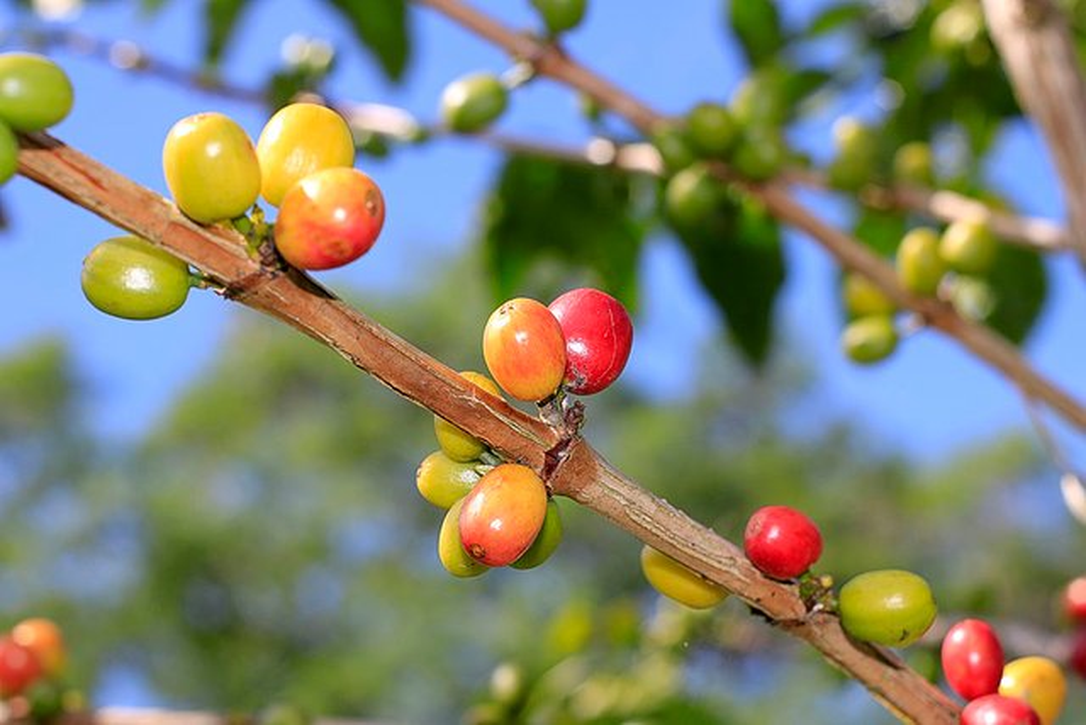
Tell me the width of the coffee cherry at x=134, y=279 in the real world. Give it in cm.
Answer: It's about 1.0cm across.
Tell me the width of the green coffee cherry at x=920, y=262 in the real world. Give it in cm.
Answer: It's about 1.1cm across.
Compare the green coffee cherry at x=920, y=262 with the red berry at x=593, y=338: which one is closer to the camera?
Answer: The red berry is nearer the lens.
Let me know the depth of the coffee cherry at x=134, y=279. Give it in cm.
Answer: Depth: 26.3cm.
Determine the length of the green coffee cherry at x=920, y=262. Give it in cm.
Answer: 1.6cm end to end.
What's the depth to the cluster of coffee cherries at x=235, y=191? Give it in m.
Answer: Around 0.257m.
